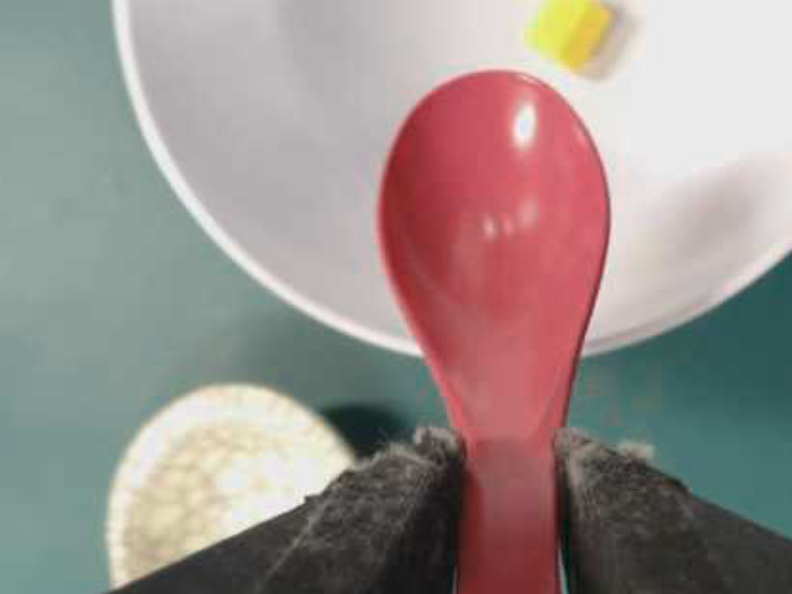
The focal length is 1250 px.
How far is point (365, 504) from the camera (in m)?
0.12
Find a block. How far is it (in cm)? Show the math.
Position in the image: (568, 23)
Edge pixels: (542, 9), (599, 43)
Apparent size = sqrt((599 - 542)^2 + (43 - 9)^2) = 66 px
Actual size: about 1.4 cm
Depth = focal length * actual size / apparent size = 1250 * 1.4 / 66 = 26.5 cm
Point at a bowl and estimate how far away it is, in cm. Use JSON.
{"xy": [273, 110], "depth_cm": 25.8}
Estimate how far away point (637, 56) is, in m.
0.27
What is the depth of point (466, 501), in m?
0.14
